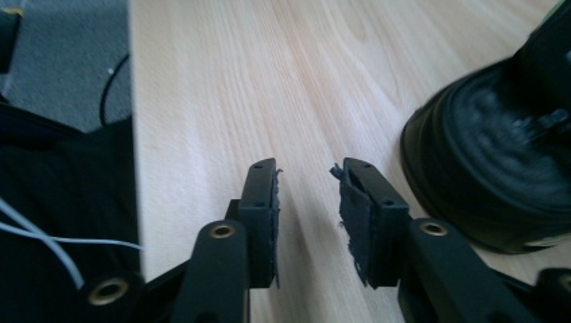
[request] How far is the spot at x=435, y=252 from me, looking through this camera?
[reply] Roughly 5.9 centimeters.
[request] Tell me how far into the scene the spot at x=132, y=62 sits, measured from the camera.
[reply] Roughly 15.1 centimeters.
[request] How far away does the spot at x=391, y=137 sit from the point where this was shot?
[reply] Roughly 13.6 centimeters.
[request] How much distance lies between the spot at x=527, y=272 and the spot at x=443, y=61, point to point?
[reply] Roughly 11.0 centimeters.
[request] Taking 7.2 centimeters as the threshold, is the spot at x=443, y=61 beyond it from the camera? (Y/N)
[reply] Y.
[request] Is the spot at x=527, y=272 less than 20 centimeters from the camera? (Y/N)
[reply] Y.
